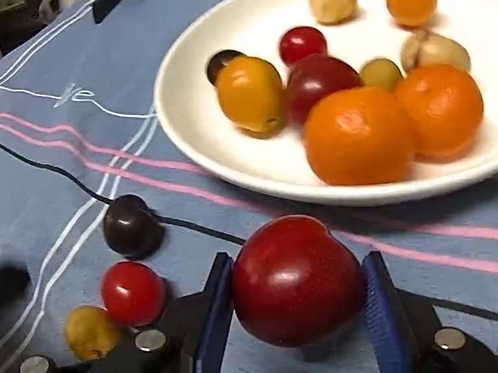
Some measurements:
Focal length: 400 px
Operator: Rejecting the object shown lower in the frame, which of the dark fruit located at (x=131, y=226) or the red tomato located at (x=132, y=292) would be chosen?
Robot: The dark fruit.
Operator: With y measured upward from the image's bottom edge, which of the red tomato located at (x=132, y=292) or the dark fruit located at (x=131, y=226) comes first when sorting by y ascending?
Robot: The red tomato.
